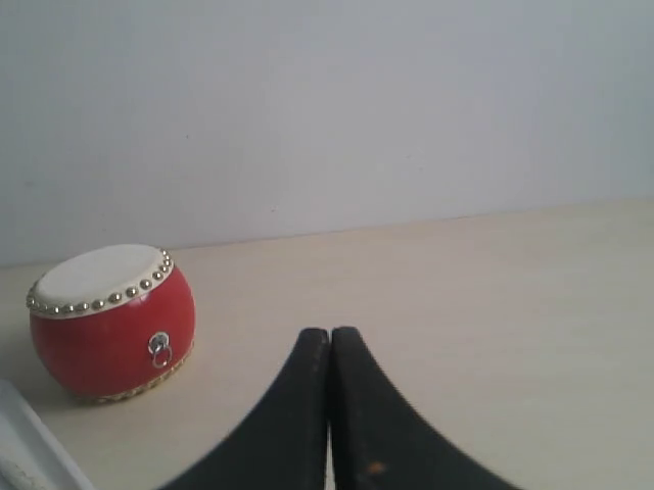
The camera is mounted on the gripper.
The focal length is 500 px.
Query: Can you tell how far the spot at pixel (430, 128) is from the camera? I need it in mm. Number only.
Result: 658
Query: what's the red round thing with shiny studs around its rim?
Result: a small drum
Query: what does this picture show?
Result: a small red drum sits on a pale tabletop against a plain wall, with dark gripper fingers in the foreground.
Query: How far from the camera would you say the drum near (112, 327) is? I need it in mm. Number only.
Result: 412
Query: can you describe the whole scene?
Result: a mostly empty light-coloured table sits in front of a plain greyish wall. on the left there's a red drum with a pale top and metal studs, and part of a light grey or white object shows in the lower left corner. two dark gripper fingers point in from the bottom.
